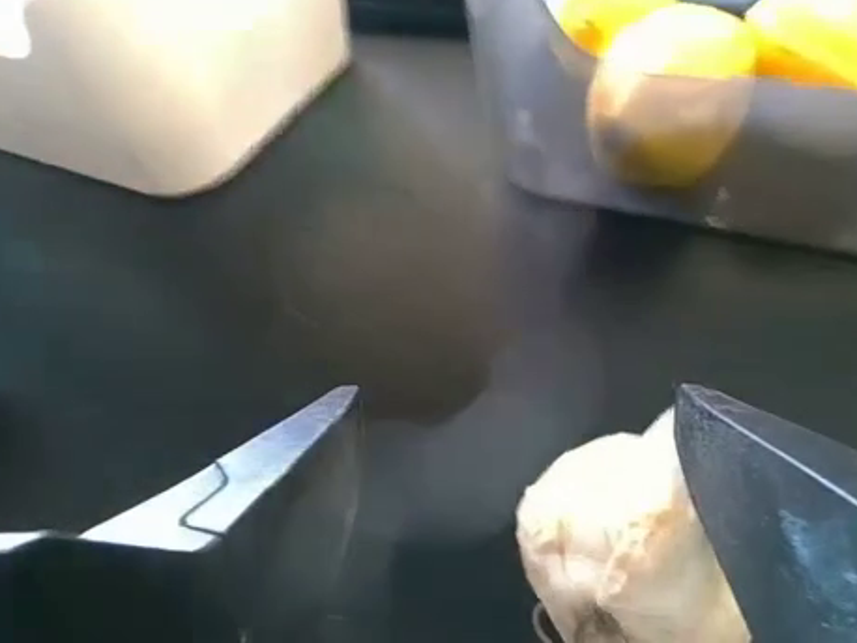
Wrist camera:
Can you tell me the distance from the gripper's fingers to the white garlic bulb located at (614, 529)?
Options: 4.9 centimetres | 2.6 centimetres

2.6 centimetres

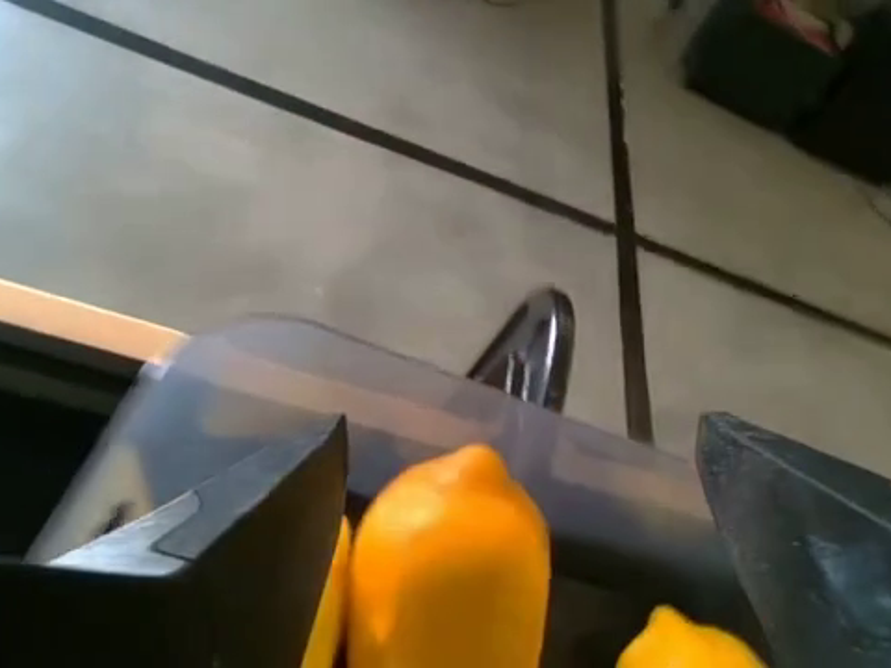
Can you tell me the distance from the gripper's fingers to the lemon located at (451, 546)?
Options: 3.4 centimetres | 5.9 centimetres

3.4 centimetres

